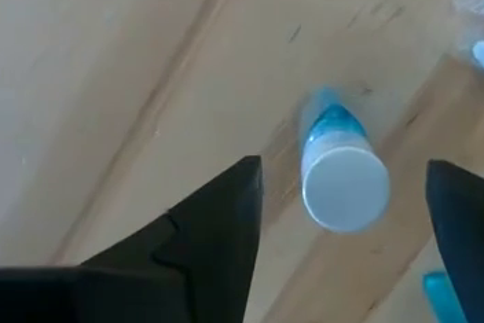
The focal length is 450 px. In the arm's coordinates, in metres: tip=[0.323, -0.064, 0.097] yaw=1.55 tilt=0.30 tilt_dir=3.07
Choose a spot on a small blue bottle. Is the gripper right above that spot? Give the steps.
Small blue bottle: pixel (341, 164)
Going straight down, the gripper lands at: (346, 176)
Offset right in the picture ~ -0.002 m
Offset up in the picture ~ 0.003 m
Picture right, in the arm's axes = (cos(yaw), sin(yaw)) = (cos(1.55), sin(1.55)) = (0.021, 1.000)
Picture up, in the arm's axes = (-sin(yaw), cos(yaw)) = (-1.000, 0.021)
Move = offset right * picture right + offset up * picture up = -0.002 * (0.021, 1.000) + 0.003 * (-1.000, 0.021) = (-0.003, -0.002) m
Goal = tip + move = (0.323, -0.064) + (-0.003, -0.002) = (0.320, -0.066) m
Distance to move = sqrt((-0.003)**2 + (-0.002)**2) = 0.004 m
Lined up (within 0.02 m)? 0.004 < 0.02, so yes
